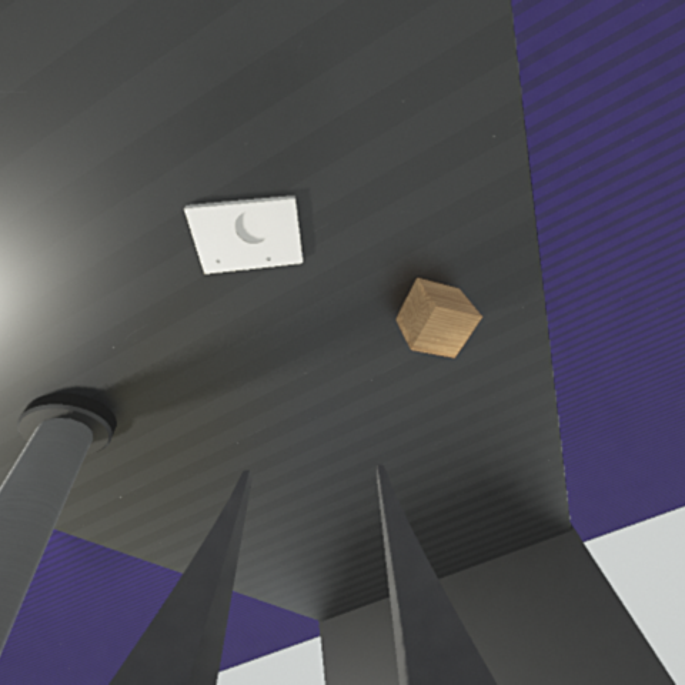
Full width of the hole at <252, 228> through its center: 2.9 centimetres
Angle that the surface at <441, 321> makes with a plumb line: 90°
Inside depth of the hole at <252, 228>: 0.5 centimetres
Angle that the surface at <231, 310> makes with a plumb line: 90°
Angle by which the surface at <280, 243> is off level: 0°
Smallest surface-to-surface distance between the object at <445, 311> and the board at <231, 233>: 12.3 centimetres
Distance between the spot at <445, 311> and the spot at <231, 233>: 20.7 centimetres
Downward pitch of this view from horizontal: 50°
